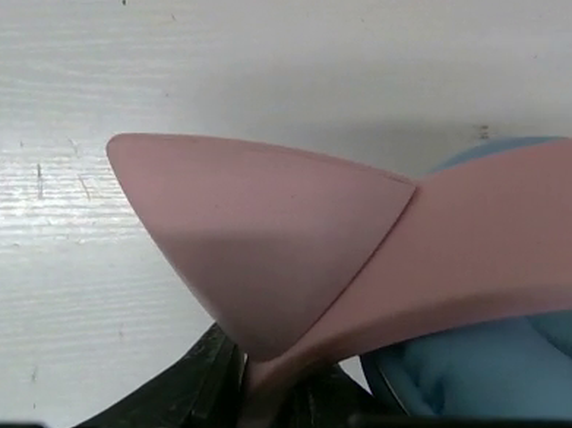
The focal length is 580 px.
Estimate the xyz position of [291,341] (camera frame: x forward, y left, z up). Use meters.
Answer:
(0.099, -0.001, -0.022)

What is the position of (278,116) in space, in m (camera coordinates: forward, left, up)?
(0.303, 0.004, 0.050)

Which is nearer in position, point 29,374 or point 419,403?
point 419,403

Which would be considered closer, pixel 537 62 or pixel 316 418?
pixel 316 418

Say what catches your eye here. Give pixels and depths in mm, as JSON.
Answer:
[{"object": "cat ear", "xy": [255, 240], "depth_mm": 94}, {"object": "headband", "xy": [555, 227], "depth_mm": 69}]

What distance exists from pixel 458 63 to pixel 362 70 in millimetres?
53

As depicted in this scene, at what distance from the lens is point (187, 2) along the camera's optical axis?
0.960 ft

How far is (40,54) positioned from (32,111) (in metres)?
0.027

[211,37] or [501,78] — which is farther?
[501,78]

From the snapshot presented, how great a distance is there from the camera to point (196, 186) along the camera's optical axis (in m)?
0.098

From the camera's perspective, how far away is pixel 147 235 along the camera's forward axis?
0.299 metres

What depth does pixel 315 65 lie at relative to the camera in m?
0.303

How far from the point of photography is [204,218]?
0.315 feet

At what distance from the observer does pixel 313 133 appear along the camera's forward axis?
30.6 cm

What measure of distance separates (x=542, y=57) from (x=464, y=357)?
275 mm

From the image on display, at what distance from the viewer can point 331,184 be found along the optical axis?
93 millimetres

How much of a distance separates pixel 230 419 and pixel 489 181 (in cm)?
4.9

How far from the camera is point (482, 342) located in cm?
9.0
